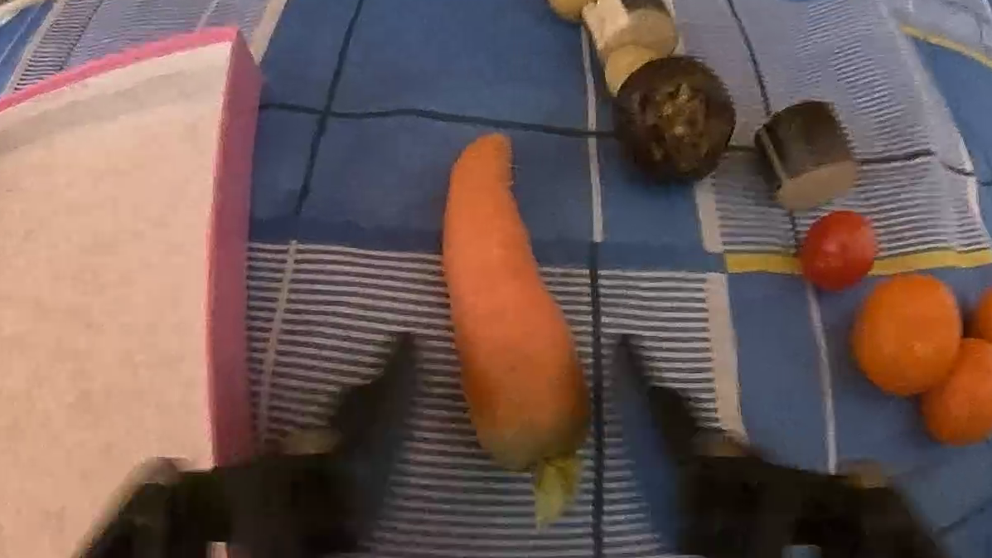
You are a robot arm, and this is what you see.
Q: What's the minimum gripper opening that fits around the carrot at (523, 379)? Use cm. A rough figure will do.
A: approximately 3 centimetres
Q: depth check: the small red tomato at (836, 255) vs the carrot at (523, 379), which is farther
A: the small red tomato
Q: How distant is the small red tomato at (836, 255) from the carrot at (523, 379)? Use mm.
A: approximately 111 millimetres
